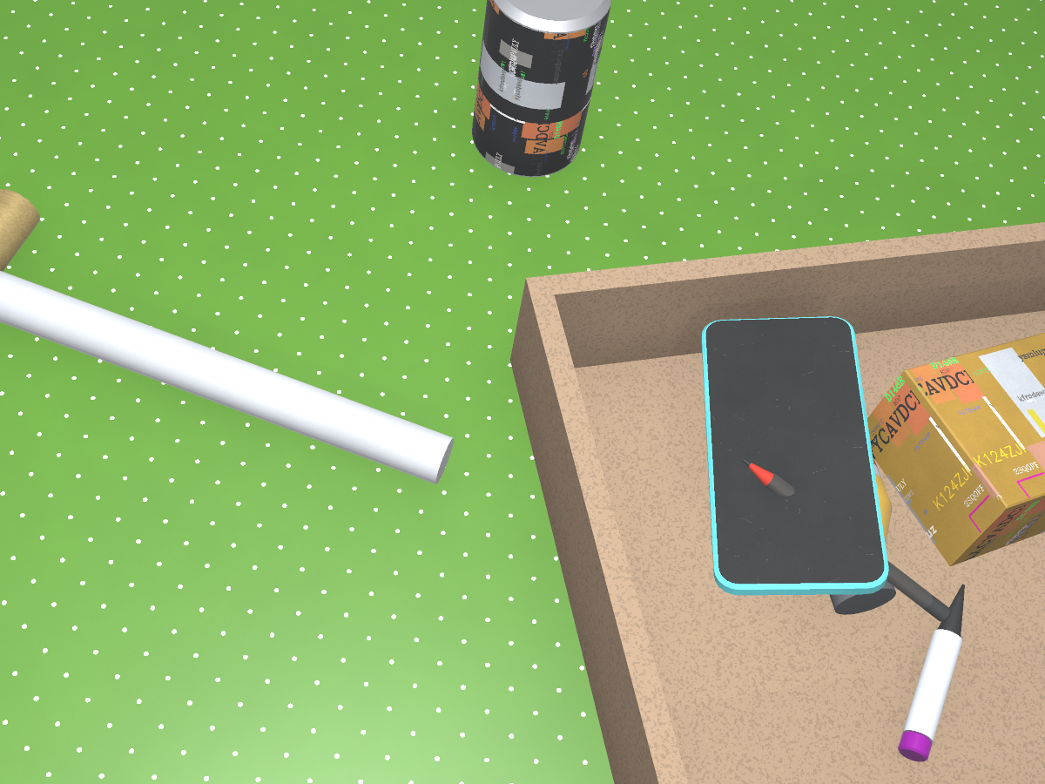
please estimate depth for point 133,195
753 millimetres
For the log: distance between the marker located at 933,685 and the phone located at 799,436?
134 millimetres
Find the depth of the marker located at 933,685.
632 millimetres
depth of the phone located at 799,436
630 millimetres
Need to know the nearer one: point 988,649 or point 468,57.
point 988,649
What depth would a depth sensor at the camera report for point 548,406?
647 millimetres
